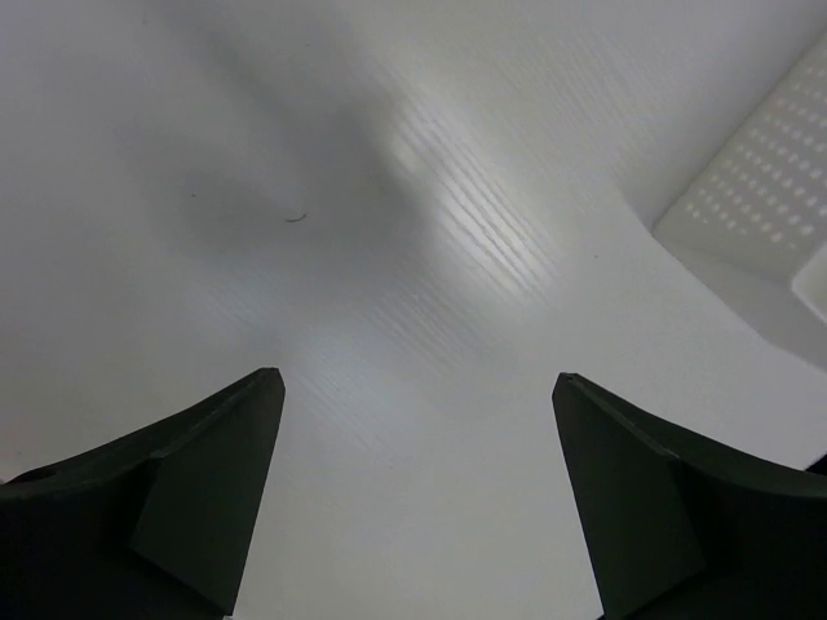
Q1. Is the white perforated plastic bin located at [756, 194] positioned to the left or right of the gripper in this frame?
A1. right

